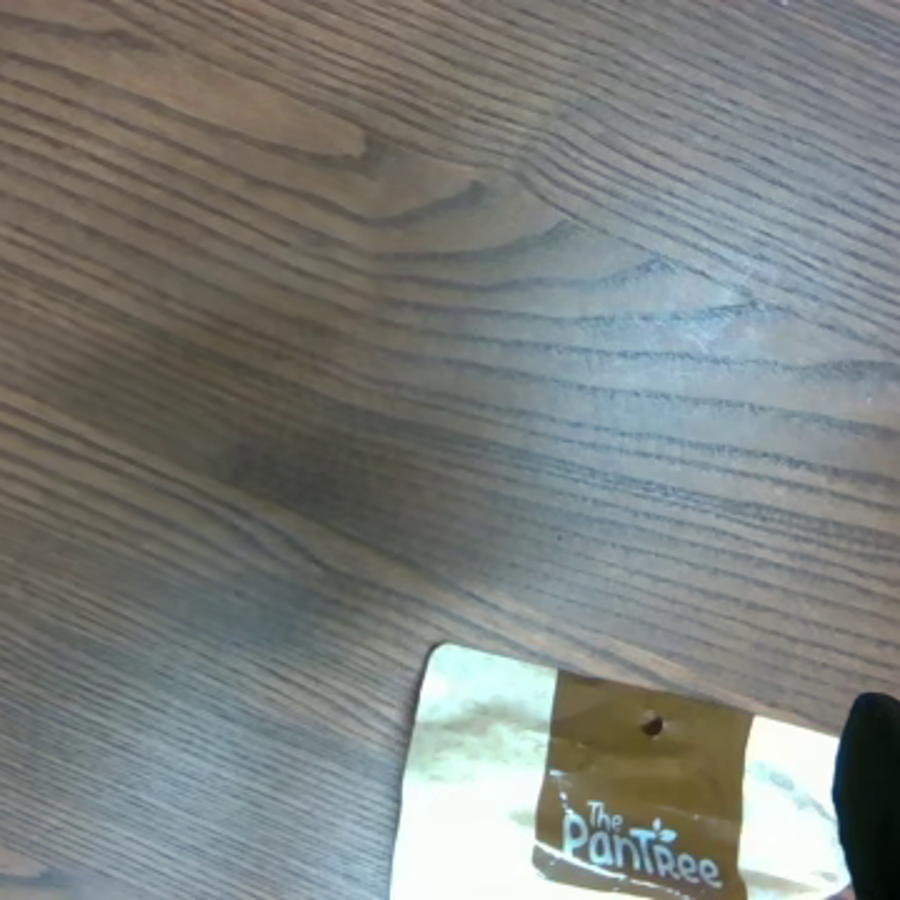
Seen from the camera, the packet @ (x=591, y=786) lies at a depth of 282 millimeters.
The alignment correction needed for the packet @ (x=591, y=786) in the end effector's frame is 68 millimeters right and 157 millimeters down.
